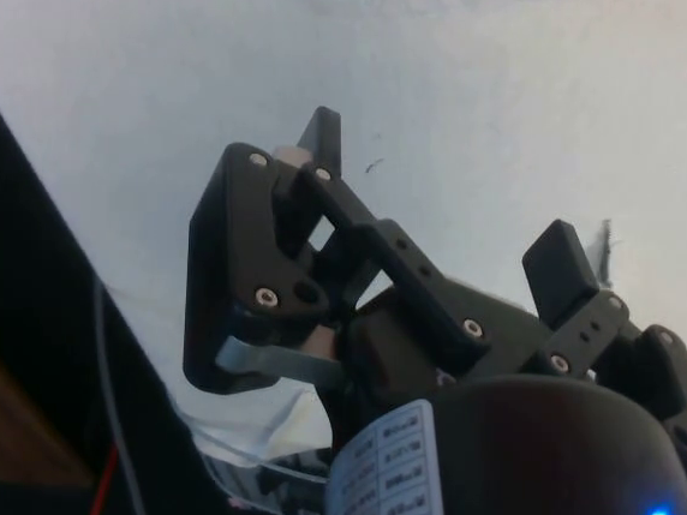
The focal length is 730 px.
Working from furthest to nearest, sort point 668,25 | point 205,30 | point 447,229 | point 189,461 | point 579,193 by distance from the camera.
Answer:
point 189,461
point 447,229
point 579,193
point 205,30
point 668,25

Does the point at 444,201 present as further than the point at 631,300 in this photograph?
No

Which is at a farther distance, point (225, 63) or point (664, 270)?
point (664, 270)

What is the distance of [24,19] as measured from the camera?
1.342 ft

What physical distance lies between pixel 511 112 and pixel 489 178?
5.0 centimetres

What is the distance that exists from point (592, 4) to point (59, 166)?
1.117ft

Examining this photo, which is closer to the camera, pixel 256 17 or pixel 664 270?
pixel 256 17

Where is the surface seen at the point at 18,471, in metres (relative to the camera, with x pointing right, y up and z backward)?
(-0.425, -0.281, -0.962)

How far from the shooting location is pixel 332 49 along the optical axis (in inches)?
15.82

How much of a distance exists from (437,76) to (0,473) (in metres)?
0.856

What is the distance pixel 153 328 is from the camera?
624 millimetres

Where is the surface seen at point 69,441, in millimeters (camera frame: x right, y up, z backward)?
(-343, -230, -918)

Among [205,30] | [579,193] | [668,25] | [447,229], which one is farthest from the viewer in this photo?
[447,229]

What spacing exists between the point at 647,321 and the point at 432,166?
0.215 metres

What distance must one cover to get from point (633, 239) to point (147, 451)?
2.471 feet

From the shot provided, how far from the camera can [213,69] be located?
419mm

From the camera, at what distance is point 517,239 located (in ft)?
1.617

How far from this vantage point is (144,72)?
0.427 m

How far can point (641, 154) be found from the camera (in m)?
0.431

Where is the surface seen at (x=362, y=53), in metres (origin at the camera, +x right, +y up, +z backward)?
(0.010, 0.111, -0.402)

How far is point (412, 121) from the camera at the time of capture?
431mm

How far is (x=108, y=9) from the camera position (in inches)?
15.68

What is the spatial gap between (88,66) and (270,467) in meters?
0.480
